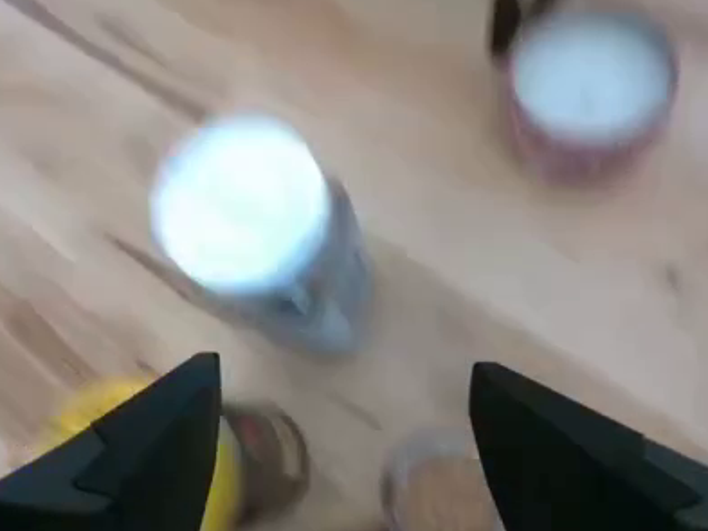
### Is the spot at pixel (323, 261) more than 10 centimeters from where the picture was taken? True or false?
true

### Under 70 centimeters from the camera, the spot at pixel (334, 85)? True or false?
true

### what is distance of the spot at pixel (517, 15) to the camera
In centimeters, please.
23.9

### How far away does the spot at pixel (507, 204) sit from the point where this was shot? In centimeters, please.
24.9

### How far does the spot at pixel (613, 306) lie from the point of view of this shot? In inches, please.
9.2

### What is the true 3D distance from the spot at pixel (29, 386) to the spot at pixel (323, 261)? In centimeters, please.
18.3

